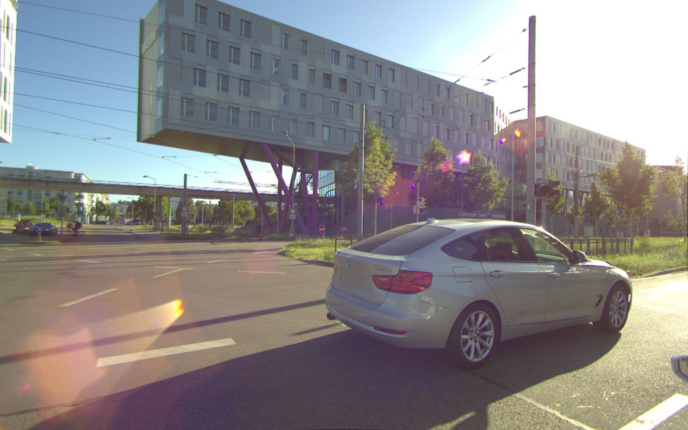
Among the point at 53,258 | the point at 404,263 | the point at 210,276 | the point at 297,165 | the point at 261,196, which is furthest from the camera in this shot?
the point at 261,196

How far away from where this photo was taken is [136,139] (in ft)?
156

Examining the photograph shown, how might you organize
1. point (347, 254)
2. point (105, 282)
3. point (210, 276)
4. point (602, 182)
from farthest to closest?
point (602, 182) > point (210, 276) > point (105, 282) > point (347, 254)

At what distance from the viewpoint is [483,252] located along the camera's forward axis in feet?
12.9

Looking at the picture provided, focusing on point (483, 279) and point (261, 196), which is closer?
point (483, 279)

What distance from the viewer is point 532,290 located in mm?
4124

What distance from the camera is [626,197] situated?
75.1 feet

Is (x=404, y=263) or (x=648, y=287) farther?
(x=648, y=287)

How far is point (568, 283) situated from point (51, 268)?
38.8 feet

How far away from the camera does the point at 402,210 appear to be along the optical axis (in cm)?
6034

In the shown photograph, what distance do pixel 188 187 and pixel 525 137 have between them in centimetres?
5942

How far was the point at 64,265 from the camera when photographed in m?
9.99

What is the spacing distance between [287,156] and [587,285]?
48.7 meters

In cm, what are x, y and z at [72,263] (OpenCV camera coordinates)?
(-810, 132, 1041)

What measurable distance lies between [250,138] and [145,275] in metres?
39.7

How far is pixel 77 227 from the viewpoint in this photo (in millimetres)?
33141

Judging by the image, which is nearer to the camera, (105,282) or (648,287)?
(105,282)

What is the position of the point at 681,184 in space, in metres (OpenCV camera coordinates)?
(26.35, -2.54, 27.78)

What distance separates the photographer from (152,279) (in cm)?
817

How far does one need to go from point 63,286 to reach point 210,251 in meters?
8.50

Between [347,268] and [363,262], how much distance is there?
0.60 feet

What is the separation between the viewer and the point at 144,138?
1875 inches

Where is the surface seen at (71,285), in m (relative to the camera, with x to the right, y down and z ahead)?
(-5.77, 1.36, 7.41)
